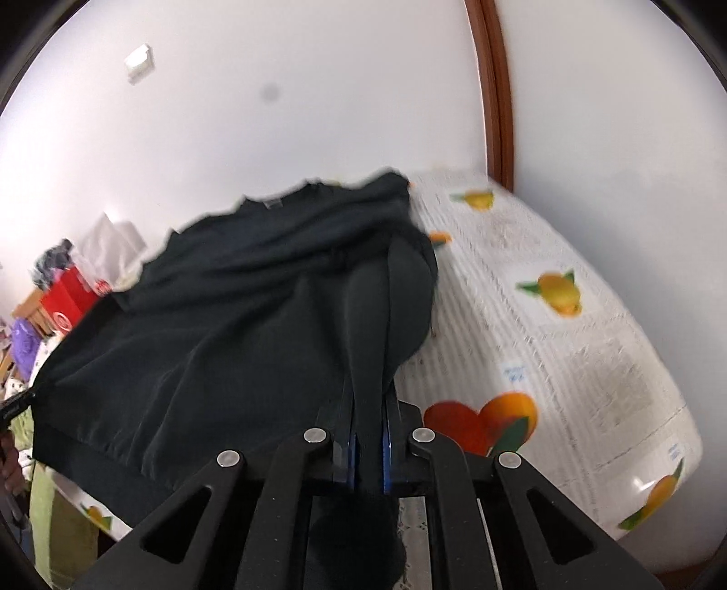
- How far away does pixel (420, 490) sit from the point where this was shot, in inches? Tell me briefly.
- Close to 2.6 inches.
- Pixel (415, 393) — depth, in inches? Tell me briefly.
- 7.7 inches from the camera.
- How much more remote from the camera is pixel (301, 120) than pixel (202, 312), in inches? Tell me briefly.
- 8.7 inches.
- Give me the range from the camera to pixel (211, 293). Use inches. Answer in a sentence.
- I'd say 11.7 inches.
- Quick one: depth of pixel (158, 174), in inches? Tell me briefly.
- Looks like 20.8 inches.
